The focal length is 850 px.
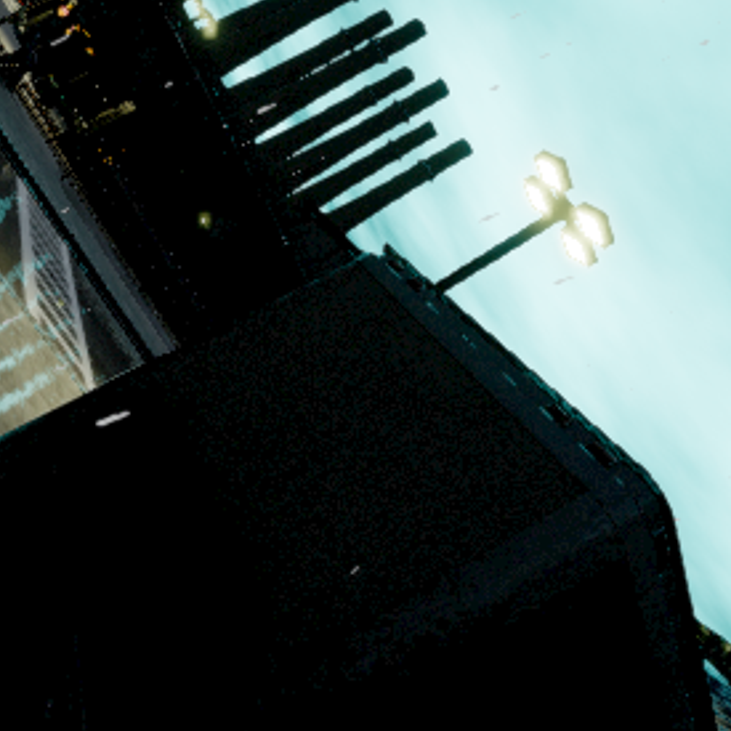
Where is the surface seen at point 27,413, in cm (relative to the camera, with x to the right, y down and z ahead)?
(-496, 56, 1263)

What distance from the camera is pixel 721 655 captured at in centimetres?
1924

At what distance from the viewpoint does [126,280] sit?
123ft

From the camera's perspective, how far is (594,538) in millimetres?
3342

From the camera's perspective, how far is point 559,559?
3319 millimetres

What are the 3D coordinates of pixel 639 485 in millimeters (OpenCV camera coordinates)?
(1044, 410, 3450)

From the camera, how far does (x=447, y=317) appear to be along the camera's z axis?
464cm

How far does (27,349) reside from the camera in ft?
47.4

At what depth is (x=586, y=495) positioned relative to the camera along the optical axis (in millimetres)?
3428

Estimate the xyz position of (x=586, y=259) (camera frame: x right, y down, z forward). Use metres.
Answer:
(4.28, -2.23, 16.61)

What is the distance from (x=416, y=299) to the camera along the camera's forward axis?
4775 mm

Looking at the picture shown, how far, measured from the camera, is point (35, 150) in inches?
1178
